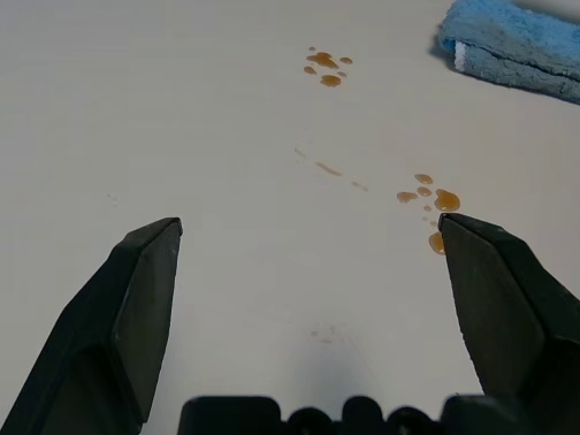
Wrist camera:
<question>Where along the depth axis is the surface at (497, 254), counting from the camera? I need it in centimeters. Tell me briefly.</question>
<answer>Along the camera's viewing axis, the surface at (497, 254) is 9.9 centimeters out.</answer>
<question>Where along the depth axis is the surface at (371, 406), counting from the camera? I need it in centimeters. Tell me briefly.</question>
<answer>Along the camera's viewing axis, the surface at (371, 406) is 6.6 centimeters out.</answer>
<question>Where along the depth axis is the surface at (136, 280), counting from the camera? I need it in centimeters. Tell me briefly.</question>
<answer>Along the camera's viewing axis, the surface at (136, 280) is 9.2 centimeters out.</answer>
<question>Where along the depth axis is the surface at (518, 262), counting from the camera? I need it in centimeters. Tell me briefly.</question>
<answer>Along the camera's viewing axis, the surface at (518, 262) is 9.5 centimeters out.</answer>
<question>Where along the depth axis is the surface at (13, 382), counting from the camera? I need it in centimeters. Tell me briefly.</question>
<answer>Along the camera's viewing axis, the surface at (13, 382) is 16.2 centimeters out.</answer>
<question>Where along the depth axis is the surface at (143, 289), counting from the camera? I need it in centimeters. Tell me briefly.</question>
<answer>Along the camera's viewing axis, the surface at (143, 289) is 9.5 centimeters out.</answer>
